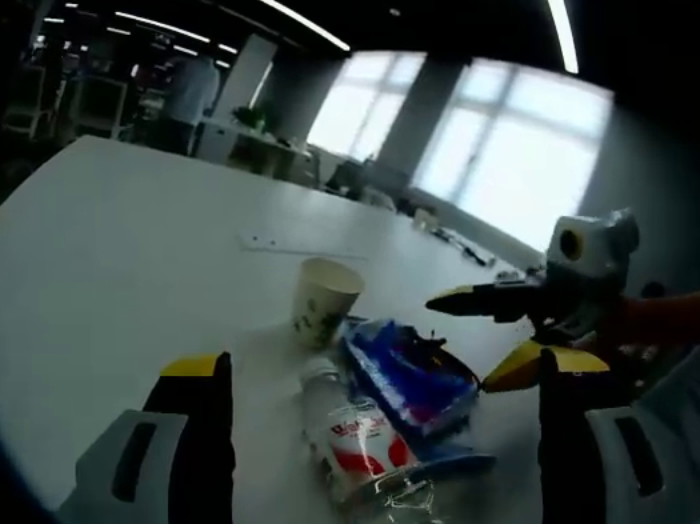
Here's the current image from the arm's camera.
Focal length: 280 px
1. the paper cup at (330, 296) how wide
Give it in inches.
My estimate is 2.1 in.
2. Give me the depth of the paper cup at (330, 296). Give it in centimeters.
Roughly 24.9 cm from the viewpoint.
